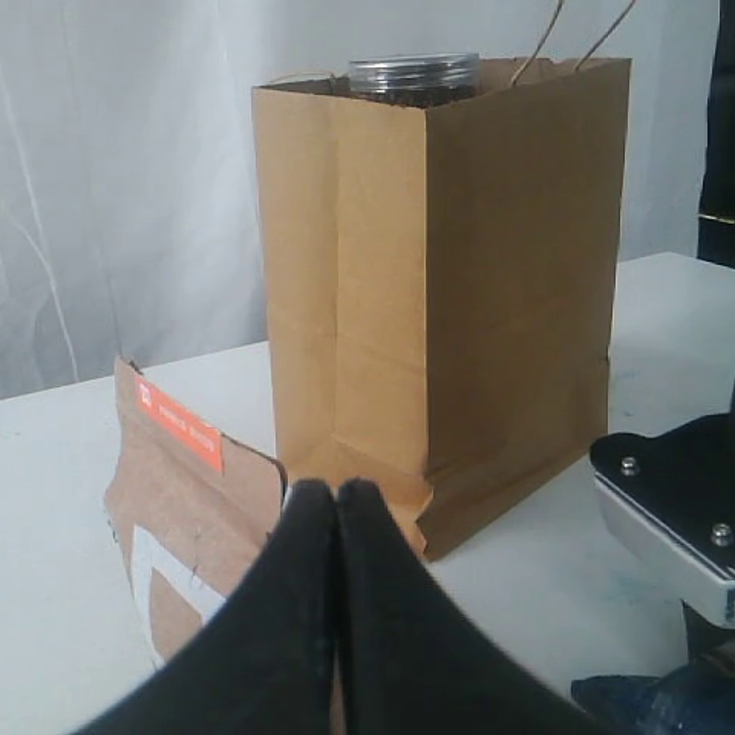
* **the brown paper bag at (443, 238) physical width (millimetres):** 226
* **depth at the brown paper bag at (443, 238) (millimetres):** 355
